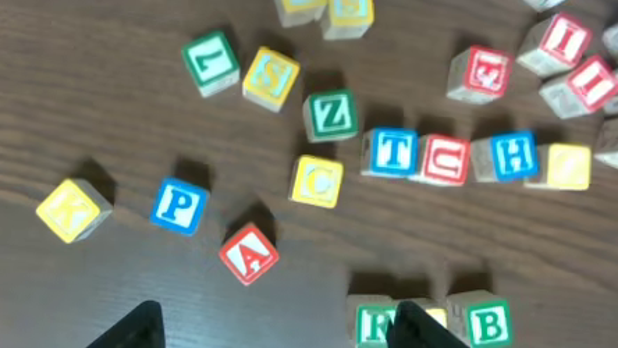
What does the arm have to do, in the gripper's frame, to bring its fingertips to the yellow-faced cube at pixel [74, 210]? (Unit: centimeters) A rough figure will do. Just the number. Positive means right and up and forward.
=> [-13, -8, 18]
